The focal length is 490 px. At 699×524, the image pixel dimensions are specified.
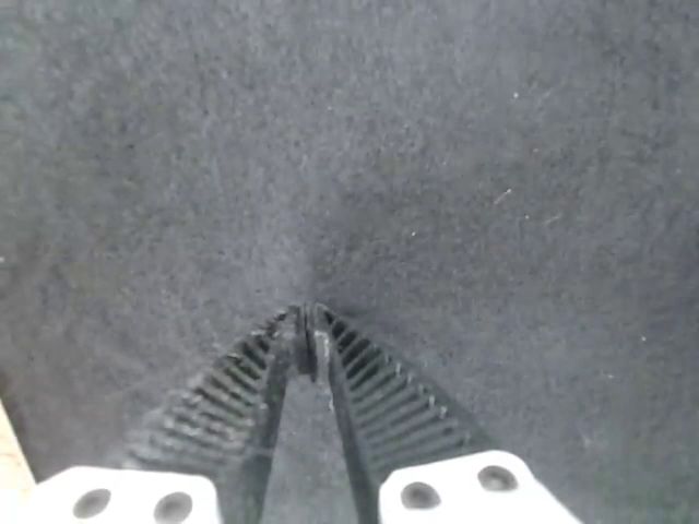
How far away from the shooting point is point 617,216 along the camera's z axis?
118 millimetres

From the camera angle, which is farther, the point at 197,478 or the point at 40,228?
the point at 40,228

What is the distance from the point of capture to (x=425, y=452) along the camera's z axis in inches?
3.24

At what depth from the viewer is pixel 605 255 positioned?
0.395 ft

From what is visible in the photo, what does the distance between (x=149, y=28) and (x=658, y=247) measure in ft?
0.424

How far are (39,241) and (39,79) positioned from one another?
0.039 m

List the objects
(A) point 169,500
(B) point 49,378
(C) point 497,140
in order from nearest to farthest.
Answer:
(A) point 169,500 < (C) point 497,140 < (B) point 49,378

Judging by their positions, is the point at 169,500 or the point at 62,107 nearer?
the point at 169,500

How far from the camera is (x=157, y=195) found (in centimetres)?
12.2

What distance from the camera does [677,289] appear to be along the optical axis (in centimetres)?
12.2

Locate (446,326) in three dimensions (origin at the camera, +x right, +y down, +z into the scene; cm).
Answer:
(2.6, 1.8, 12.7)

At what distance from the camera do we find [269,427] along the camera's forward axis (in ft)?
0.306

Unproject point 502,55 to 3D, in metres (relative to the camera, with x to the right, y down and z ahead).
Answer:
(0.035, -0.044, 0.110)

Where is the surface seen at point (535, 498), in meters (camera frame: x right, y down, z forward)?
(0.028, 0.035, 0.072)

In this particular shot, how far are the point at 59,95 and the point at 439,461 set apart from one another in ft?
0.376

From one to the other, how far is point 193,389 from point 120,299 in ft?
0.153

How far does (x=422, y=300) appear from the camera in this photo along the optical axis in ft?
0.411

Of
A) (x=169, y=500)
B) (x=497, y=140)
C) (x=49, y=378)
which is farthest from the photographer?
(x=49, y=378)

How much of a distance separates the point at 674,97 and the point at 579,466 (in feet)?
0.315

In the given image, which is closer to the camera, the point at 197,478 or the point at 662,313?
the point at 197,478

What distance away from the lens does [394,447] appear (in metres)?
0.083

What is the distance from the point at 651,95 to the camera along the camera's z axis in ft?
0.364
